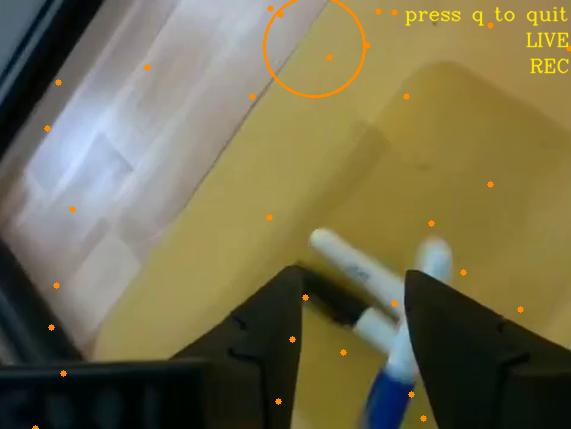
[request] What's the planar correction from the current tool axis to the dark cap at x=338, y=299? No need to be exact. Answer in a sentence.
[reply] The planar move that aligns the end effector with the dark cap at x=338, y=299 is 0 cm left and 4 cm down.
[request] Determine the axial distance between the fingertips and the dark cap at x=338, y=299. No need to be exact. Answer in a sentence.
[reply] The gripper's remaining advance to be level with the dark cap at x=338, y=299 is 5 cm.
